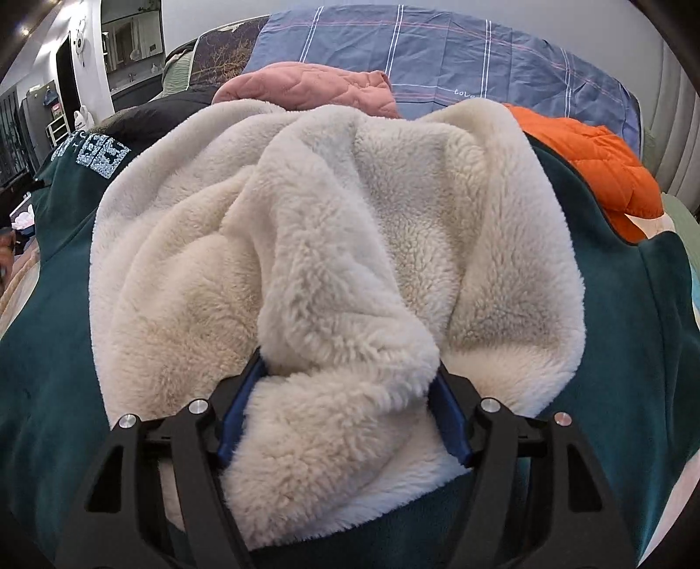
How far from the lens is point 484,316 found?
101 mm

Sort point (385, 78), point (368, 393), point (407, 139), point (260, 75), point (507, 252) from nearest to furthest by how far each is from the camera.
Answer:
point (368, 393), point (507, 252), point (407, 139), point (260, 75), point (385, 78)

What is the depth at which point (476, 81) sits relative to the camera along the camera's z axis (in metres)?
0.593

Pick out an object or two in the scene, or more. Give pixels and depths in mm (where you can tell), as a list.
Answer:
- orange puffer jacket [591,153]
- blue checked sheet [438,48]
- pink quilted jacket [306,88]: 210 mm

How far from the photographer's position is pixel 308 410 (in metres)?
0.073

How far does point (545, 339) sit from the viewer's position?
0.089m

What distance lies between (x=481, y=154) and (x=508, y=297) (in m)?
0.071

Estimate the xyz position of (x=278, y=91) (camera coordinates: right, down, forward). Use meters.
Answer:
(-0.068, -0.194, 0.209)

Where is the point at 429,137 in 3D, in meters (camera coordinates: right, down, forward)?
(0.042, -0.077, 0.117)

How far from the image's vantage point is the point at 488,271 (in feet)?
0.327

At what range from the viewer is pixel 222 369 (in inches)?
3.80

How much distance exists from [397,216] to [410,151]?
1.36 inches

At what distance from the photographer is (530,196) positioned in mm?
92

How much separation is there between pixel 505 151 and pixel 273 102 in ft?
0.737

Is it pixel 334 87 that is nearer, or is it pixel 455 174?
pixel 455 174

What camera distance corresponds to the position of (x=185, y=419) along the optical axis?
6.3 cm

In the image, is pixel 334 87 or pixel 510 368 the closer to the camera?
pixel 510 368

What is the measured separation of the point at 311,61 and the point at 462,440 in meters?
1.063
